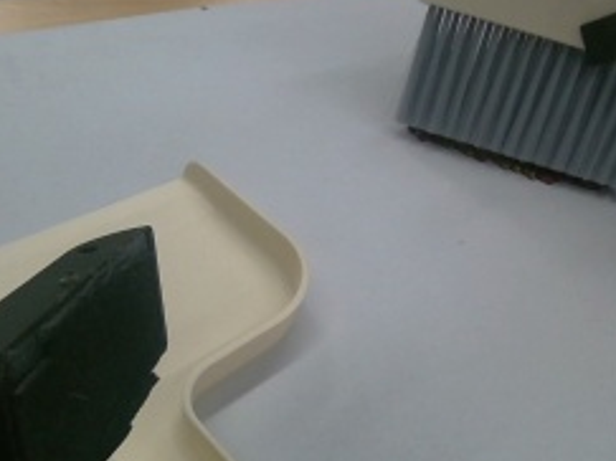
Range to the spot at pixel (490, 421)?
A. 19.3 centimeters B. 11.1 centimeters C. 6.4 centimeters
A. 19.3 centimeters
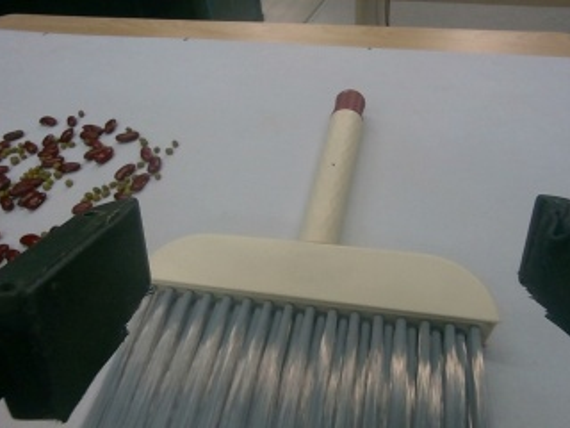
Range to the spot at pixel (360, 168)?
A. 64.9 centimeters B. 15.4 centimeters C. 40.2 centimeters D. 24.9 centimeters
D. 24.9 centimeters
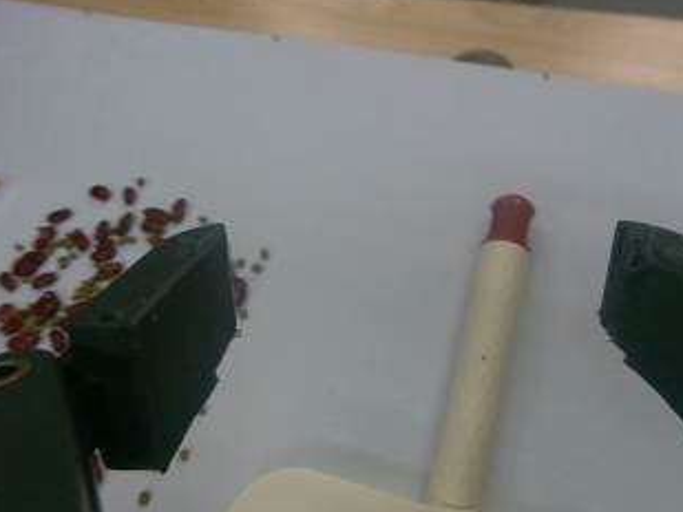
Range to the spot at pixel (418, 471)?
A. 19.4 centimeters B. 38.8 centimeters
A. 19.4 centimeters
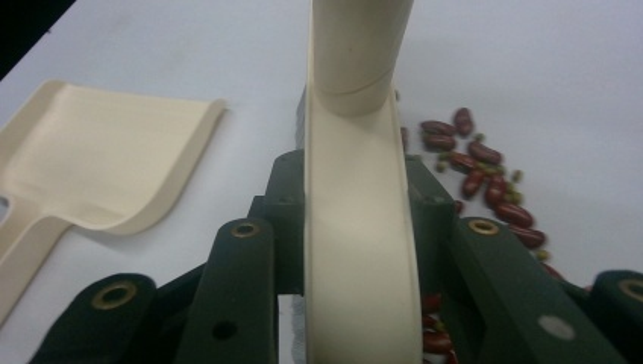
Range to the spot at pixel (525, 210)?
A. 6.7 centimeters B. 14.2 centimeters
B. 14.2 centimeters
